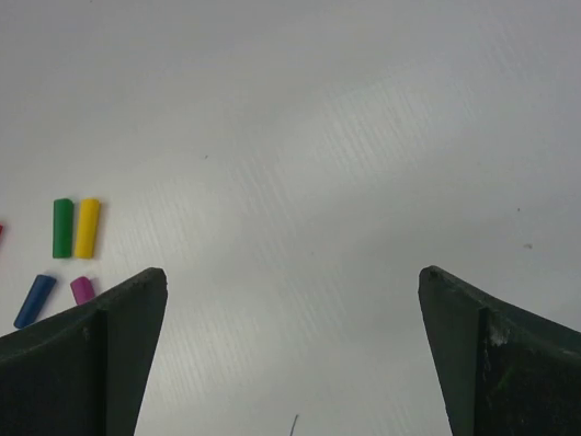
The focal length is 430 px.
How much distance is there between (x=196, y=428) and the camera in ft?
0.857

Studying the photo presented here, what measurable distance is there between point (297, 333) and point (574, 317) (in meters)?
0.149

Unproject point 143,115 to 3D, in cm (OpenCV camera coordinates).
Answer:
(-10.3, -7.2, 30.3)

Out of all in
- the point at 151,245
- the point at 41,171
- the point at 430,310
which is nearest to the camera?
the point at 430,310

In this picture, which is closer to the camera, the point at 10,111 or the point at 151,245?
the point at 151,245

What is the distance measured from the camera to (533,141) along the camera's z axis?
0.235m

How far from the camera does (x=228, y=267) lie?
0.888ft

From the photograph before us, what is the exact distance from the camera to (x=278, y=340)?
0.256m

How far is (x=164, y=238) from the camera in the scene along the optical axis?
28.5cm

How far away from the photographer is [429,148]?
25.0cm

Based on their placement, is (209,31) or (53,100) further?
(53,100)

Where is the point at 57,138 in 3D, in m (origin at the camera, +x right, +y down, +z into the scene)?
(-0.173, -0.059, 0.320)

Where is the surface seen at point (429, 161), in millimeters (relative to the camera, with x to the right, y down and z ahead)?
(80, -33, 249)

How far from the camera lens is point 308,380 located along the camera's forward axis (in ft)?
0.815

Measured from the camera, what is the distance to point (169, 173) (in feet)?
0.956

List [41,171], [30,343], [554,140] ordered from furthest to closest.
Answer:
[41,171] → [554,140] → [30,343]

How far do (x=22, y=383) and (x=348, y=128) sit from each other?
224mm

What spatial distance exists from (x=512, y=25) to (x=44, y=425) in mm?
284

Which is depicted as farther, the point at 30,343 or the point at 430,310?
the point at 430,310

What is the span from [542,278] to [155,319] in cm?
19.7

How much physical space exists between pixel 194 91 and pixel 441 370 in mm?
241

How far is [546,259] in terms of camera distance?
0.225 m

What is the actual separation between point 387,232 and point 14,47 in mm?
324
